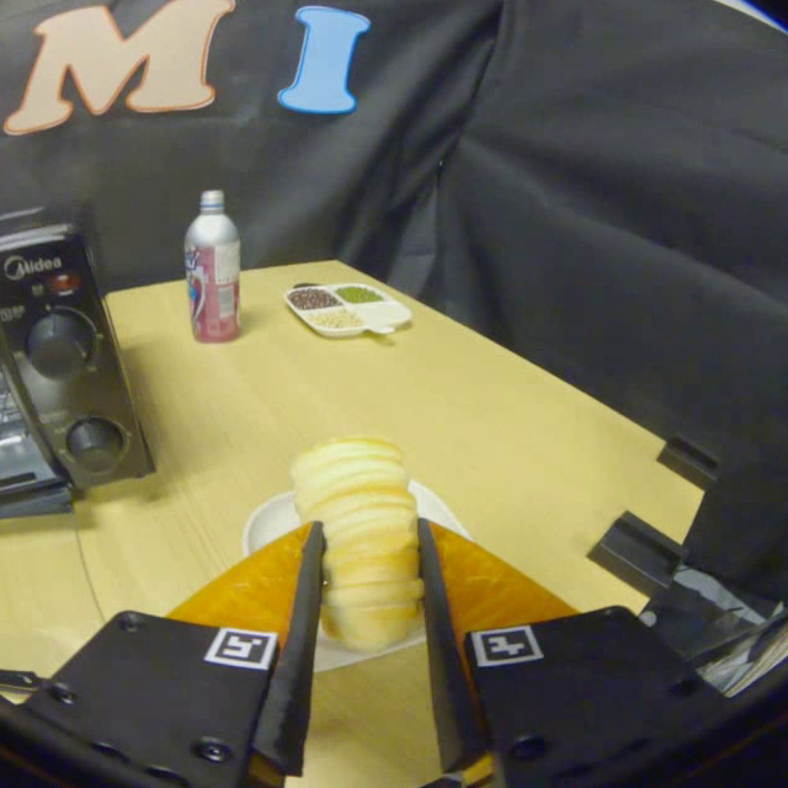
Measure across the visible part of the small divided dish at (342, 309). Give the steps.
Actual size: about 15.7 cm
Opposite edges: (294, 313), (404, 305)
Size in the image = sqrt((404 - 294)^2 + (313 - 305)^2) = 110 px
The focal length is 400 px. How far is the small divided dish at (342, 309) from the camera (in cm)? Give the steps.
Distance = focal length * actual size / size in the image = 400 * 15.7 / 110 = 57.1 cm
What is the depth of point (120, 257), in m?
0.558
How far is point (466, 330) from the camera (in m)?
0.561
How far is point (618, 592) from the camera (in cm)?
19.9
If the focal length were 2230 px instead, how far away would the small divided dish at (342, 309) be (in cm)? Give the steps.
Distance = focal length * actual size / size in the image = 2230 * 15.7 / 110 = 318.3 cm
